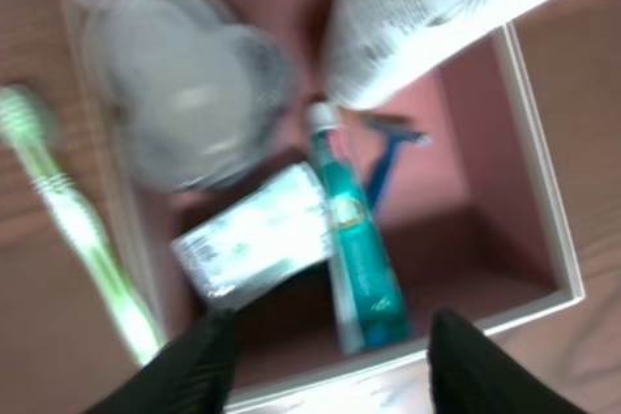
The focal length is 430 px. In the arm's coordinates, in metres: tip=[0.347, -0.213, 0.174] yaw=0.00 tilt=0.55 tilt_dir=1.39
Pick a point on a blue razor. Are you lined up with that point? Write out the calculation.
Blue razor: at (386, 158)
Going straight down, the gripper lands at: (290, 259)
Error right in the image ~ 0.064 m
Error up in the image ~ 0.064 m
Image right, in the arm's axes = (cos(yaw), sin(yaw)) = (cos(0.00), sin(0.00)) = (1.000, 0.000)
Image up, in the arm's axes = (-sin(yaw), cos(yaw)) = (0.000, 1.000)
Move = error right * image right + error up * image up = 0.064 * (1.000, 0.000) + 0.064 * (0.000, 1.000) = (0.064, 0.064) m
Target = tip + move = (0.347, -0.213) + (0.064, 0.064) = (0.411, -0.149) m
Length of the move = sqrt(0.064**2 + 0.064**2) = 0.091 m
Lined up (within 0.02 m)? 0.091 >= 0.02, so no
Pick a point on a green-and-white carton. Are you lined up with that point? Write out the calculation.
Green-and-white carton: at (256, 247)
Going straight down, the gripper lands at: (290, 259)
Error right in the image ~ -0.020 m
Error up in the image ~ 0.007 m
Image right, in the arm's axes = (cos(yaw), sin(yaw)) = (cos(0.00), sin(0.00)) = (1.000, 0.000)
Image up, in the arm's axes = (-sin(yaw), cos(yaw)) = (0.000, 1.000)
Move = error right * image right + error up * image up = -0.020 * (1.000, 0.000) + 0.007 * (0.000, 1.000) = (-0.020, 0.007) m
Target = tip + move = (0.347, -0.213) + (-0.020, 0.007) = (0.327, -0.206) m
Length of the move = sqrt((-0.020)**2 + 0.007**2) = 0.021 m
Lined up (within 0.02 m)? 0.021 >= 0.02, so no
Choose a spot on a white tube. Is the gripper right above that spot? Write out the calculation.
White tube: at (449, 9)
Going straight down, the gripper lands at: (290, 259)
Error right in the image ~ 0.039 m
Error up in the image ~ 0.085 m
Image right, in the arm's axes = (cos(yaw), sin(yaw)) = (cos(0.00), sin(0.00)) = (1.000, 0.000)
Image up, in the arm's axes = (-sin(yaw), cos(yaw)) = (0.000, 1.000)
Move = error right * image right + error up * image up = 0.039 * (1.000, 0.000) + 0.085 * (0.000, 1.000) = (0.039, 0.085) m
Target = tip + move = (0.347, -0.213) + (0.039, 0.085) = (0.386, -0.128) m
Length of the move = sqrt(0.039**2 + 0.085**2) = 0.094 m
Lined up (within 0.02 m)? 0.094 >= 0.02, so no
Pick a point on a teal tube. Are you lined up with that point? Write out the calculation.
Teal tube: at (356, 244)
Going straight down, the gripper lands at: (290, 259)
Error right in the image ~ 0.034 m
Error up in the image ~ 0.011 m
Image right, in the arm's axes = (cos(yaw), sin(yaw)) = (cos(0.00), sin(0.00)) = (1.000, 0.000)
Image up, in the arm's axes = (-sin(yaw), cos(yaw)) = (0.000, 1.000)
Move = error right * image right + error up * image up = 0.034 * (1.000, 0.000) + 0.011 * (0.000, 1.000) = (0.034, 0.011) m
Target = tip + move = (0.347, -0.213) + (0.034, 0.011) = (0.381, -0.202) m
Length of the move = sqrt(0.034**2 + 0.011**2) = 0.036 m
Lined up (within 0.02 m)? 0.036 >= 0.02, so no
